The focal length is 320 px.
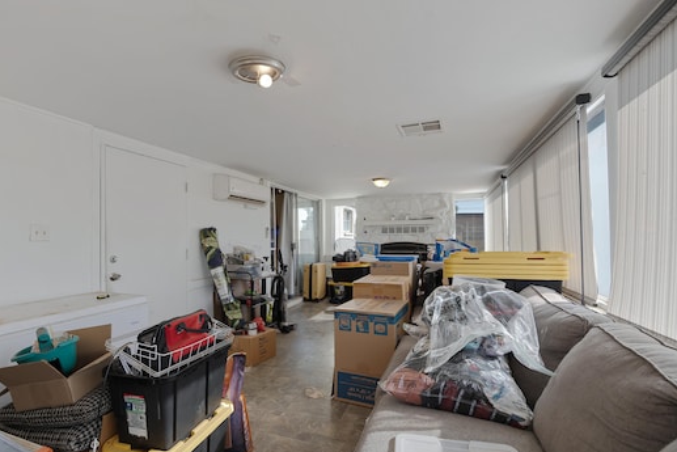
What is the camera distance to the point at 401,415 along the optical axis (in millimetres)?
1373

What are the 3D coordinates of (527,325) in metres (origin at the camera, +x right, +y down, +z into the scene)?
(0.96, 0.52, 1.73)

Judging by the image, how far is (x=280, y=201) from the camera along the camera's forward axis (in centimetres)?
589

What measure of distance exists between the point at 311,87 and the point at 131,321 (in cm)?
210

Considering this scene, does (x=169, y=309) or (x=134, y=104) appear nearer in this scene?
(x=134, y=104)

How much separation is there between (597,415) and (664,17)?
58.9 inches

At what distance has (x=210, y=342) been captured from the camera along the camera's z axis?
162 centimetres

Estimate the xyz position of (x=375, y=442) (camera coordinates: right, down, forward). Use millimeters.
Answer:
(133, 826, 1211)

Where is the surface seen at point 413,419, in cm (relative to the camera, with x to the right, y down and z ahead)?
(30, 81, 134)

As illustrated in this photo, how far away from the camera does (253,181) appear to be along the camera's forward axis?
4.66 metres

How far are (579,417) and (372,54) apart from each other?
1.70 meters

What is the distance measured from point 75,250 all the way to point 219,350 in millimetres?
1696

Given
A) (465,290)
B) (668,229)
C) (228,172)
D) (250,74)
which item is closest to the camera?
(668,229)

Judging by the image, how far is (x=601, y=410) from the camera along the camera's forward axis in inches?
38.0

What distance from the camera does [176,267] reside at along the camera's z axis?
11.0 ft

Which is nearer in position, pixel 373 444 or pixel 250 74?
pixel 373 444

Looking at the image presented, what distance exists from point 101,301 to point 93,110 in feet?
4.56

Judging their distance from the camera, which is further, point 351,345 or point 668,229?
point 351,345

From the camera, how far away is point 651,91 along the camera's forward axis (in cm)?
156

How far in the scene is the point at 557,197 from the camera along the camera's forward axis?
2677 millimetres

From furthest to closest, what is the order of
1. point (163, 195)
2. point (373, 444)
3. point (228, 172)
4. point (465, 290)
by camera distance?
point (228, 172)
point (163, 195)
point (465, 290)
point (373, 444)

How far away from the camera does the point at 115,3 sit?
123 centimetres

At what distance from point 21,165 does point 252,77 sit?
180cm
